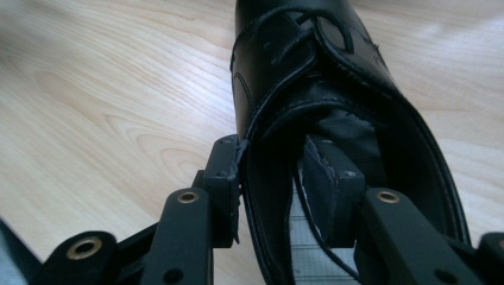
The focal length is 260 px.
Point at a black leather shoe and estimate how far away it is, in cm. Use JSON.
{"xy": [319, 97], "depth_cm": 9.0}
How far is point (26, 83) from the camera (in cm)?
29.1
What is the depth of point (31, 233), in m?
0.224
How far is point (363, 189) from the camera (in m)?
0.073
